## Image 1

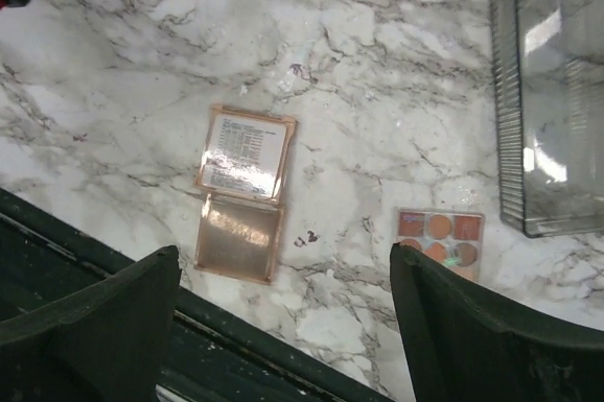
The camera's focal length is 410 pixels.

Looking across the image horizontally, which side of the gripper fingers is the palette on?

Right.

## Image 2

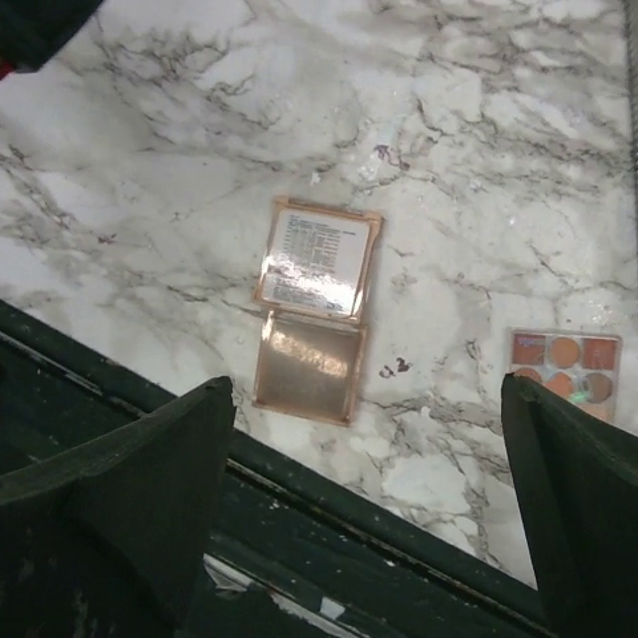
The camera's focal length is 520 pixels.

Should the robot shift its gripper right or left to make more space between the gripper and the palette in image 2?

Left.

